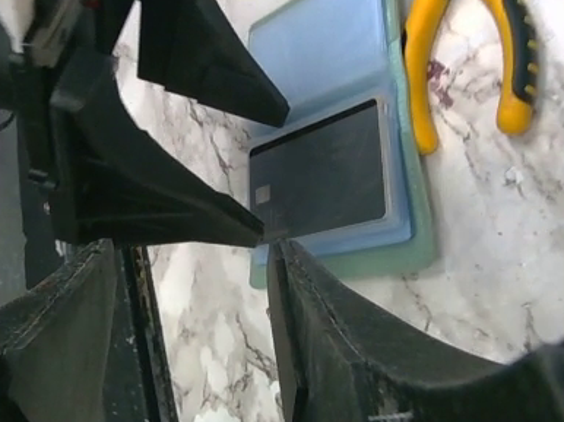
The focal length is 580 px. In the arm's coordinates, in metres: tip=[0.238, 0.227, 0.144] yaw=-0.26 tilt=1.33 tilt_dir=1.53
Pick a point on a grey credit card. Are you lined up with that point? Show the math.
Grey credit card: at (317, 177)
Where the gripper would land, going straight down: (419, 306)
Offset right in the picture ≈ -0.032 m
Offset up in the picture ≈ 0.061 m
Picture right, in the arm's axes = (cos(yaw), sin(yaw)) = (cos(-0.26), sin(-0.26)) = (0.966, -0.257)
Picture up, in the arm's axes = (-sin(yaw), cos(yaw)) = (0.257, 0.966)
Move = offset right * picture right + offset up * picture up = -0.032 * (0.966, -0.257) + 0.061 * (0.257, 0.966) = (-0.015, 0.067) m
Target = tip + move = (0.238, 0.227) + (-0.015, 0.067) = (0.223, 0.294) m
Length of the move = sqrt((-0.015)^2 + 0.067^2) = 0.069 m
Lined up (within 0.02 m)? 0.069 >= 0.02, so no
